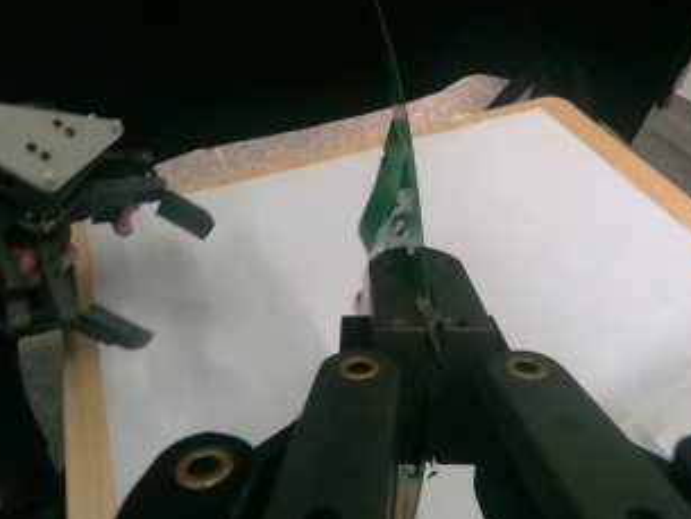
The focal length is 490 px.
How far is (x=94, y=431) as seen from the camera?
0.329 meters

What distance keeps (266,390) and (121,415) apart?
97 mm

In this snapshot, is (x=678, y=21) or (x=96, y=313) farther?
(x=678, y=21)

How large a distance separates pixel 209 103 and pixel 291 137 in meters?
0.565

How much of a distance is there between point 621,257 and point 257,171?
13.71 inches

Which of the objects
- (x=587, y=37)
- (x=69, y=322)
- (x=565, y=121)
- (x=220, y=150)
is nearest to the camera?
(x=69, y=322)

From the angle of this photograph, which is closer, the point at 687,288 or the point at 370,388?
the point at 370,388

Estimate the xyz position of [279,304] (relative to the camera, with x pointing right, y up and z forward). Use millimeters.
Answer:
(-51, -36, 391)

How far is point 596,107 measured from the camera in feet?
4.652

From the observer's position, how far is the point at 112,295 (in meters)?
0.400

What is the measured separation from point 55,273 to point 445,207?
0.315 m

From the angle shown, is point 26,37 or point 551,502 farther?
point 26,37

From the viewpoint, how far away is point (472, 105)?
175.9 cm

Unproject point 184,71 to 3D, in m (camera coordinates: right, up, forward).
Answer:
(-0.326, 0.383, 1.014)

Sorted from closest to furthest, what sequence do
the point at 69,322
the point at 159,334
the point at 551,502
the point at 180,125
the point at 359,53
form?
the point at 551,502
the point at 69,322
the point at 159,334
the point at 180,125
the point at 359,53

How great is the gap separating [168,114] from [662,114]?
166.9 cm

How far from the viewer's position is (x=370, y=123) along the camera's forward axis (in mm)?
1704

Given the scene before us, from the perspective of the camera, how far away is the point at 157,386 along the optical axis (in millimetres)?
348

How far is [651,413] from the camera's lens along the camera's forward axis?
1.058 ft

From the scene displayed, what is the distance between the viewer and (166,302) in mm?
395

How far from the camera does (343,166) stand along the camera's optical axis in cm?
49.9

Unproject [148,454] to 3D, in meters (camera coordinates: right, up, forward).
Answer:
(-0.125, -0.124, 0.318)

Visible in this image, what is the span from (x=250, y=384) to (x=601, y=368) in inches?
9.94
